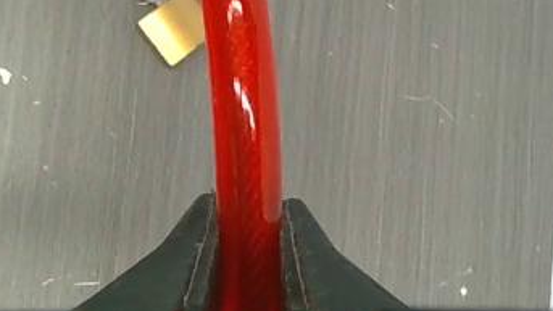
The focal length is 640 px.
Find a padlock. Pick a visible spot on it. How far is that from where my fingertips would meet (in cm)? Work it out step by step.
Where the fingertips would meet: at (249, 210), depth ≈ 14.9 cm
Padlock: at (173, 29), depth ≈ 45.8 cm
Forward = object depth − fingertip depth = 45.8 − 14.9 = 30.9 cm
Right of the fingertips ≈ -6.0 cm
Down from the fingertips ≈ -9.3 cm
Straight-line distance = √(forward² + right² + down²) = √(30.9² + (-6.0)² + (-9.3)²) = 32.8 cm
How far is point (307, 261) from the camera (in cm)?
10.0
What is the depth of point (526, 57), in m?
0.611
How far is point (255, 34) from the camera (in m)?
0.121
